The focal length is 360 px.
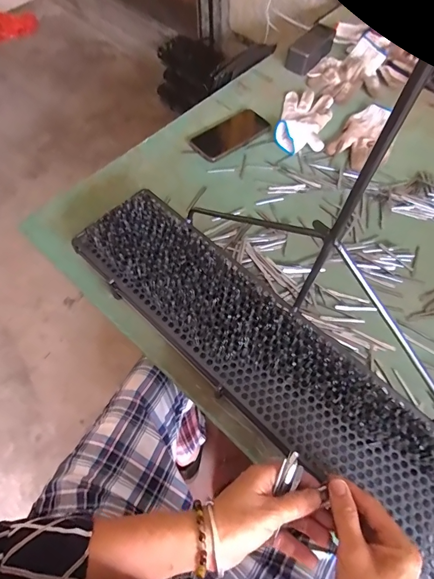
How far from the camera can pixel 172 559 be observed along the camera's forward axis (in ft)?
0.982

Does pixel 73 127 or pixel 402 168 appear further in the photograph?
pixel 73 127

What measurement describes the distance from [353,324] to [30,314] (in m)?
1.073

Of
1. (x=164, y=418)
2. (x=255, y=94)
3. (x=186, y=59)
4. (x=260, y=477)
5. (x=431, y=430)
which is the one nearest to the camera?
(x=260, y=477)

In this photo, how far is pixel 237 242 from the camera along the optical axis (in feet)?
1.992

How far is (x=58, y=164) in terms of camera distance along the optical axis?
154.9cm

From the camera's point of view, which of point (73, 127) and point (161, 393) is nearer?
point (161, 393)

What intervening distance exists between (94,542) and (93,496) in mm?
189

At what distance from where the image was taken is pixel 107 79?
1.727 m

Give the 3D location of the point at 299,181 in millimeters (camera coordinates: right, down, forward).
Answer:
(158, -205, 678)

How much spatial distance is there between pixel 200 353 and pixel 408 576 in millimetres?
282

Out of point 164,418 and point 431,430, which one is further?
point 164,418

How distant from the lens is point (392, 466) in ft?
1.304

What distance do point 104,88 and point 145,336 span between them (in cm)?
166.1

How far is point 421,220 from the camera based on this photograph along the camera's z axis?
63.3 centimetres

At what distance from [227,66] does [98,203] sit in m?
0.449

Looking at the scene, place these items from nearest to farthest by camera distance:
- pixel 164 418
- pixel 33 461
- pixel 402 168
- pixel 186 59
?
pixel 164 418 → pixel 402 168 → pixel 33 461 → pixel 186 59

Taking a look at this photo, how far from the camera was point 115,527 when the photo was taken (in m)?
0.307

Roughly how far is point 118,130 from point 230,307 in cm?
153.9

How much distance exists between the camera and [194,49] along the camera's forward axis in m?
1.487

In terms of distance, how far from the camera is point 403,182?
0.680 m

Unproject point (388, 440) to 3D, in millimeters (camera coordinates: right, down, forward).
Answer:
(196, 171, 406)

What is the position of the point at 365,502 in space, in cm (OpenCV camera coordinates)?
(13.6, 19.5, 32.6)
